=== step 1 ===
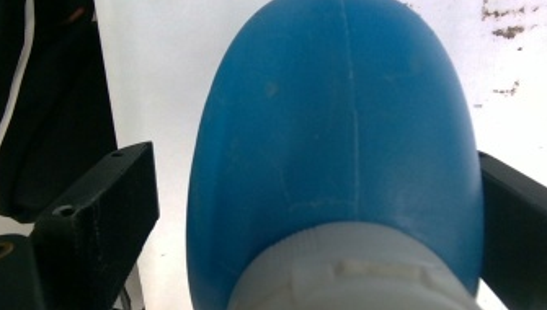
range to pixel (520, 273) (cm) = 7.3
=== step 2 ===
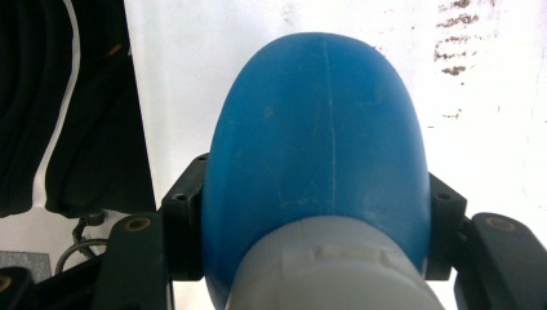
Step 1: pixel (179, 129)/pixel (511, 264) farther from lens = pixel (179, 129)
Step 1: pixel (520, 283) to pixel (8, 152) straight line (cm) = 37.7
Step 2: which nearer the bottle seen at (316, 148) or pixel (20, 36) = bottle seen at (316, 148)
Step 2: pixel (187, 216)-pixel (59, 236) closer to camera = pixel (187, 216)
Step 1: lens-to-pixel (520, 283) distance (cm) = 7.3
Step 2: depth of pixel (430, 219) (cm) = 7.9
